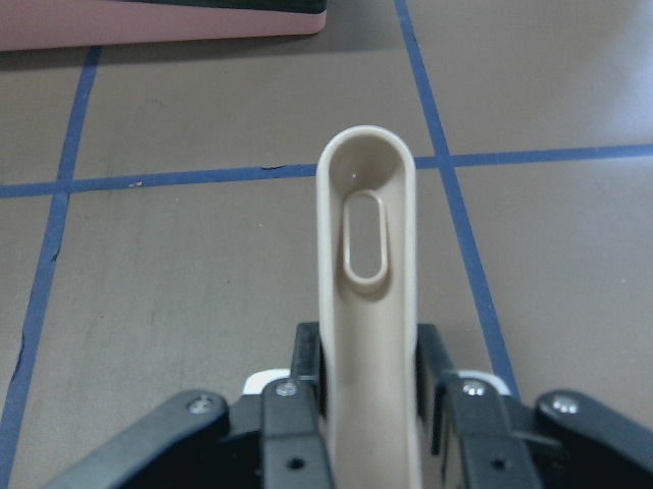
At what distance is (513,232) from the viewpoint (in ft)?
0.920

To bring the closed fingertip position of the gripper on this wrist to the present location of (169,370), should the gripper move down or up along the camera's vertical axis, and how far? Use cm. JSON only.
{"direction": "down", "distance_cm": 2.5}

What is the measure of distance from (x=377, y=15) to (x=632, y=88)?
19.7 centimetres

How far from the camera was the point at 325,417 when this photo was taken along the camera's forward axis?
0.456 feet

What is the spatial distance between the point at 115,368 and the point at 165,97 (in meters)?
0.190

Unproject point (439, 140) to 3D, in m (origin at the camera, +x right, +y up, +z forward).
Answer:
(0.069, 0.068, 0.316)

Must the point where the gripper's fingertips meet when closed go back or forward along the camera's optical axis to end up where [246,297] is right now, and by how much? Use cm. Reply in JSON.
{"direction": "forward", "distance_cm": 9.9}

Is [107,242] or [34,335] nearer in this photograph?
[34,335]

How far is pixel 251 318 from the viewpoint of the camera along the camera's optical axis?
0.827ft

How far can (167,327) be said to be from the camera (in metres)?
0.249

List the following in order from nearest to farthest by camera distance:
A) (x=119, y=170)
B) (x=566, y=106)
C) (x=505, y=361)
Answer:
(x=505, y=361) < (x=119, y=170) < (x=566, y=106)

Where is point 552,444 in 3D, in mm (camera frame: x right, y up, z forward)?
(46, -42, 100)

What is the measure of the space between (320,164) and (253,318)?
126mm

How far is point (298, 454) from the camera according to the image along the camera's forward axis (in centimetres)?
7.9

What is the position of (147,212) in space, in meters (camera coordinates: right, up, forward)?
(-0.112, 0.018, 0.285)

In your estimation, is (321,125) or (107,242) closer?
(107,242)

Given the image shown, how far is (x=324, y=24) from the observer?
1.231 feet

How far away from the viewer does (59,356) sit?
0.241 meters

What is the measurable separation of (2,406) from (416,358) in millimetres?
207

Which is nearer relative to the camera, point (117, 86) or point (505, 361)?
point (505, 361)

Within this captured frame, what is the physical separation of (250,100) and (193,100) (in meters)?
0.040

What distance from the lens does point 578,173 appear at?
0.303 meters

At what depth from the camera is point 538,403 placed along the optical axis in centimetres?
10.8

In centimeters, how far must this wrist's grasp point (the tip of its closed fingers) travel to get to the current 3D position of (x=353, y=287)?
2.6

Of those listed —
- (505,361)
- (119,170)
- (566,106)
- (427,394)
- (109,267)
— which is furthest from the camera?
(566,106)

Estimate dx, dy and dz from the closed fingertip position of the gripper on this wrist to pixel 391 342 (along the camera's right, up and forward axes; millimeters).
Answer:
(8, 5, 2)

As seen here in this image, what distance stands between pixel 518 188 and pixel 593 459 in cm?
22.4
